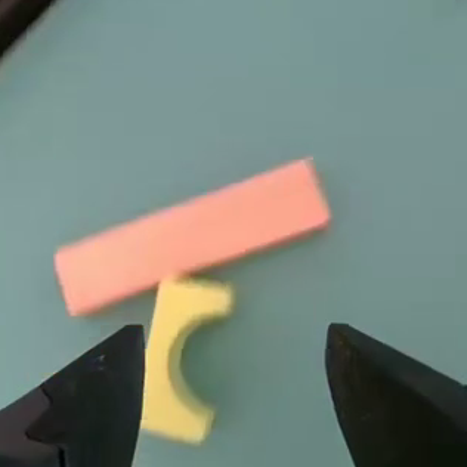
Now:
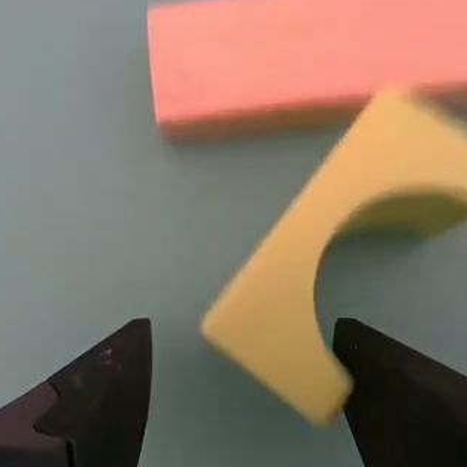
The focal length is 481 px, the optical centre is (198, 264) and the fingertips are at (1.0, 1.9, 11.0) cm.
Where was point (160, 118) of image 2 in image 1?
[70, 314]
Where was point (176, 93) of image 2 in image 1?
[76, 299]
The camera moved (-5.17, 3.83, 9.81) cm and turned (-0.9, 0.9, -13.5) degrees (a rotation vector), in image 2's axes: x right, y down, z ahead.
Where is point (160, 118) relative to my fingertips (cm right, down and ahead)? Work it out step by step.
Match in image 1: (70, 314)
Lens distortion: small
Corrected for the turn = (70, 314) rotated by (0.9, -0.9, 13.5) degrees = (55, 274)
Disparity in y = 274 - 118 = 156 px
Pixels from centre = 274 - 264 = 10 px
Depth = (focal length * move down - pixels from centre * move ahead) / disparity = (481 * 3.83 - 10 * 9.81) / 156 = (1842.23 - 98.1) / 156 = 1744.13 / 156 = 11.2 cm
Right of the camera = (x - centre x) * depth / focal length = (160 - 198) * 11.2 / 481 = -0.9 cm
Down from the camera = (y - centre y) * depth / focal length = (118 - 264) * 11.2 / 481 = -3.4 cm
Offset = (right, down, depth) - fingertips = (-0.9, -3.4, 11.2) - (1.0, 1.9, 11.0) = (-1.9, -5.3, 0.2) cm
Is that point where the fingertips would close? no
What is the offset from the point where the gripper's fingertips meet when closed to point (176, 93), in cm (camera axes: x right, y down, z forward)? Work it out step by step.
Match in image 1: (76, 299)
Lens distortion: small
Corrected for the turn = (76, 299) rotated by (0.9, -0.9, 13.5) degrees = (64, 261)
Disparity in y = 261 - 93 = 168 px
Pixels from centre = 261 - 264 = -3 px
Depth = (focal length * move down - pixels from centre * move ahead) / disparity = (481 * 3.83 - (-3) * 9.81) / 168 = (1842.23 - (-29.43)) / 168 = 1871.66 / 168 = 11.1 cm
Right of the camera = (x - centre x) * depth / focal length = (176 - 198) * 11.1 / 481 = -0.5 cm
Down from the camera = (y - centre y) * depth / focal length = (93 - 264) * 11.1 / 481 = -3.9 cm
Offset = (right, down, depth) - fingertips = (-0.5, -3.9, 11.1) - (1.0, 1.9, 11.0) = (-1.5, -5.8, 0.1) cm
Is that point where the fingertips would close? no
